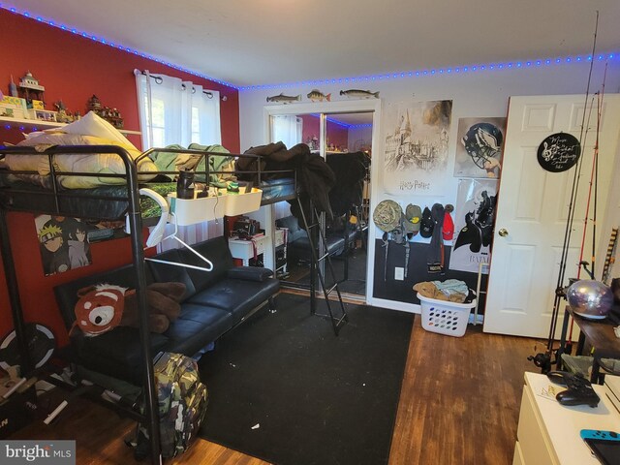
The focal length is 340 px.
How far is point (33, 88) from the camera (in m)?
1.967
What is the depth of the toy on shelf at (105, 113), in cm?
239.5
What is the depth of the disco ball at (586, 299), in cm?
176.8
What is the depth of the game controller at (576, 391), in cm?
128.1
